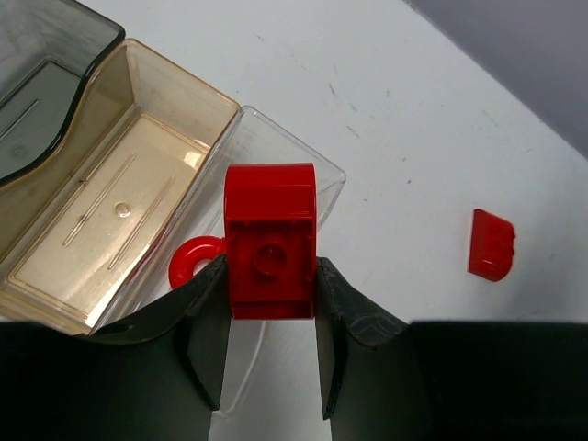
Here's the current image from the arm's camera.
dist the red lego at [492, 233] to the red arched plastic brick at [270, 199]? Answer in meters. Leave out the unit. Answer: 0.273
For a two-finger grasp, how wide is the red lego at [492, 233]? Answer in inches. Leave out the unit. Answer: 1.4
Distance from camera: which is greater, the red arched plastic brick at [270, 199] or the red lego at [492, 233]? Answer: red lego
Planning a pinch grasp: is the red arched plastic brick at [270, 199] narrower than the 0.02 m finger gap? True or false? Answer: false
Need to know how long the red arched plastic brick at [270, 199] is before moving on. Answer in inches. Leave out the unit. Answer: 2.3
